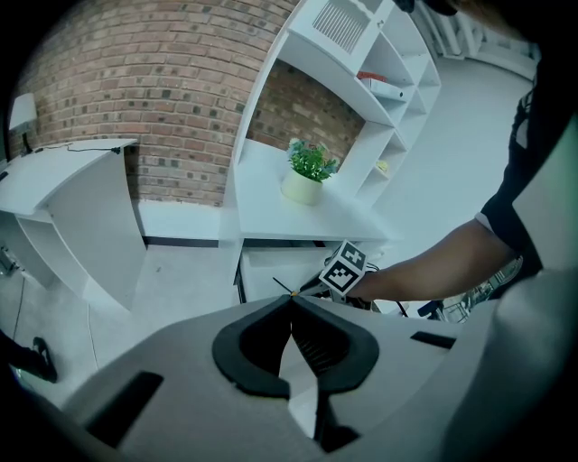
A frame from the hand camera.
<question>Which sits further from the lens, point [353, 111] or point [341, 329]?</question>
<answer>point [353, 111]</answer>
<question>What's the range from the camera to point [325, 204]? Give it in mm. Digits only.</question>
<answer>503</answer>
<question>How far is point [340, 213] away from point [341, 329]? Give it in mm. Digits only.</question>
<answer>493</answer>
